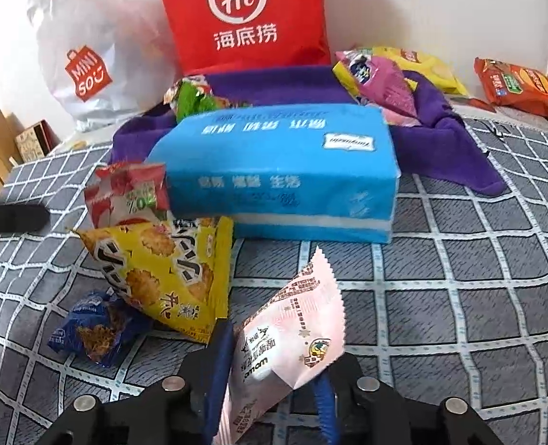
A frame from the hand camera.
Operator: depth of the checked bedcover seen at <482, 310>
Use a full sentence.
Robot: The checked bedcover seen at <482, 310> has a depth from the camera of 13 centimeters.
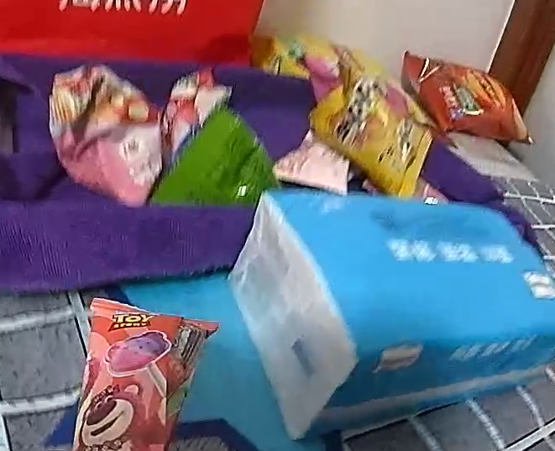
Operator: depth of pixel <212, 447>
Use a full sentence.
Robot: Pixel <212, 447> has a depth from the camera of 17 centimeters.
